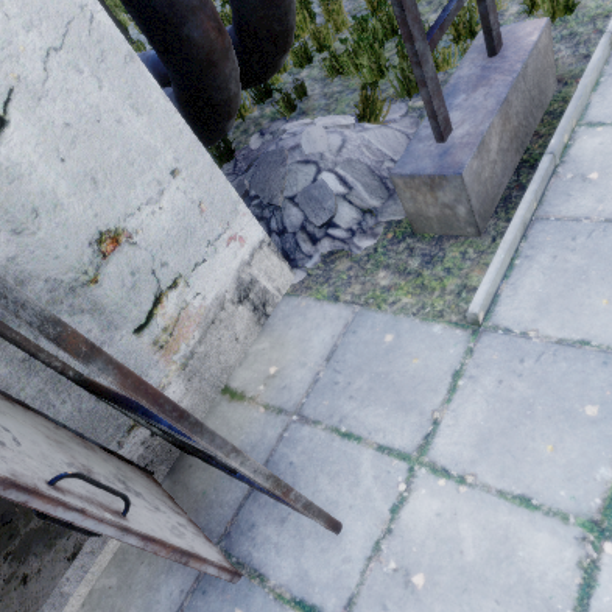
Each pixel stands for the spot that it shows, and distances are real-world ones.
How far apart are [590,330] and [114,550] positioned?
3483 mm

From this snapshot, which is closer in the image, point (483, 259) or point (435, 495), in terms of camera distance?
point (435, 495)

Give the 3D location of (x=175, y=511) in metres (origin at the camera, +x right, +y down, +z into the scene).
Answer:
(-0.82, 1.32, 3.09)

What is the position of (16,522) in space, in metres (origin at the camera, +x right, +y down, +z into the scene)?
(-2.33, 1.77, 4.02)

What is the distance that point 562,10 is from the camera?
16.4ft

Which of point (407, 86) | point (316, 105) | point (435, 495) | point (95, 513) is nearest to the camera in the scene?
point (95, 513)

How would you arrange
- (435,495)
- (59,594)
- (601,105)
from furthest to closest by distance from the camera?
(601,105)
(59,594)
(435,495)

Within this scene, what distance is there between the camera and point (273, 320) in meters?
4.25

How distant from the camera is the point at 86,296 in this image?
3.14 m

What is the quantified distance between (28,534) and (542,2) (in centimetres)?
681

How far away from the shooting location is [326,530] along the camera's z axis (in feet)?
9.23

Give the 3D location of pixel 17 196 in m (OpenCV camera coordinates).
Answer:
(-1.52, -0.56, 2.82)

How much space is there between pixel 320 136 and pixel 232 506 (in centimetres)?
332

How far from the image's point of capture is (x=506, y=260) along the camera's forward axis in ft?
11.0

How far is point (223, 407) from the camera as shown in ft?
12.7

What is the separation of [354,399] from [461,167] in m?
1.70

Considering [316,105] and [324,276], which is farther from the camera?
[316,105]

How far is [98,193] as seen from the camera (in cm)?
313

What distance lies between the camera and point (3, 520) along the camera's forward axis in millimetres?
4060

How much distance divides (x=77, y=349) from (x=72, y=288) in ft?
5.54

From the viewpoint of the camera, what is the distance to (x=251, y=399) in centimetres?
378

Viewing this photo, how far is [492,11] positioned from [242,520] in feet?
13.3

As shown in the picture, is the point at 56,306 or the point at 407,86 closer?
the point at 56,306
